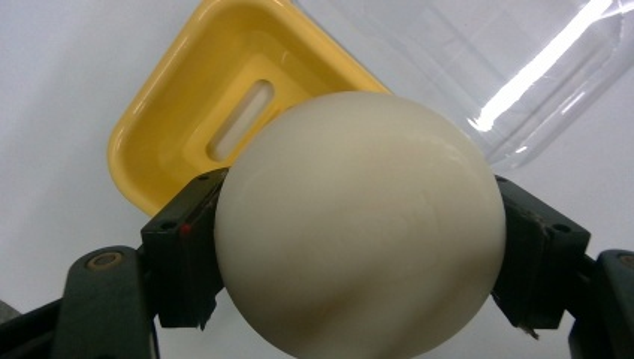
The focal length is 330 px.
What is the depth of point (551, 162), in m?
0.151
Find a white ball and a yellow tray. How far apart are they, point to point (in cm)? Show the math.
White ball: pixel (359, 214), depth ≈ 6.7 cm
Yellow tray: pixel (251, 60), depth ≈ 13.2 cm
Gap across the image ≈ 6.6 cm
Depth gap = 13.2 − 6.7 = 6.5 cm
Total distance = √(gap across the image² + depth gap²) = √(6.6² + 6.5²) = 9.3 cm
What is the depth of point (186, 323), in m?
0.071
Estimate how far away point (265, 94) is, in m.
0.138
